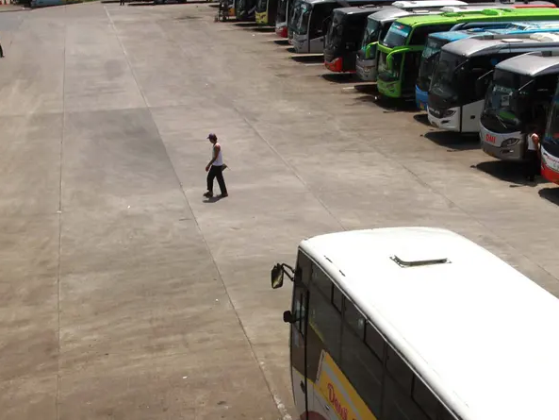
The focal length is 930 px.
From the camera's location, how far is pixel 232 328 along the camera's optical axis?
39.1ft

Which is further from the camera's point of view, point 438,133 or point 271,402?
point 438,133

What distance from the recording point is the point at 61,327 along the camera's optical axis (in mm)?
12328

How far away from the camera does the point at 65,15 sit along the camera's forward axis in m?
56.2

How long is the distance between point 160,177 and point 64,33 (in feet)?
95.1

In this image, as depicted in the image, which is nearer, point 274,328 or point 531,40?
point 274,328

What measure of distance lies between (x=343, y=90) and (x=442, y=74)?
309 inches

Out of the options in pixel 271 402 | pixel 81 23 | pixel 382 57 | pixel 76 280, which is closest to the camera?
pixel 271 402

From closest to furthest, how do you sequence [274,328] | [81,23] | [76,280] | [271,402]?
[271,402] → [274,328] → [76,280] → [81,23]

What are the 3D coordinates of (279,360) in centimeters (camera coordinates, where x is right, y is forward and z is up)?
(1, 1098, -176)

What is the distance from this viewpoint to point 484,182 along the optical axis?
18.7 metres

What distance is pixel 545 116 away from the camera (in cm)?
1903

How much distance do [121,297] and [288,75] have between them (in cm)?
2073

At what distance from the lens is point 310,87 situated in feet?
99.9

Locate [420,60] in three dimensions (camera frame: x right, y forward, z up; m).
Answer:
(3.90, 25.34, 4.12)

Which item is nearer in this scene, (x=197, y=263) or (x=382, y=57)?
(x=197, y=263)

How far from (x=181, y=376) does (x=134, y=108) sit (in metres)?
17.4

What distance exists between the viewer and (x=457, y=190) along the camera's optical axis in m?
18.1

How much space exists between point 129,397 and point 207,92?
20.2 m

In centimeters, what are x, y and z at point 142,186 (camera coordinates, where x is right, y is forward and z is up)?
(-271, 1907, 47)

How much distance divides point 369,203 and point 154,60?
21.0m

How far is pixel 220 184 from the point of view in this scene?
17912 mm

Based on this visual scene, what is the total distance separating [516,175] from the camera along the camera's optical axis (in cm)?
1929
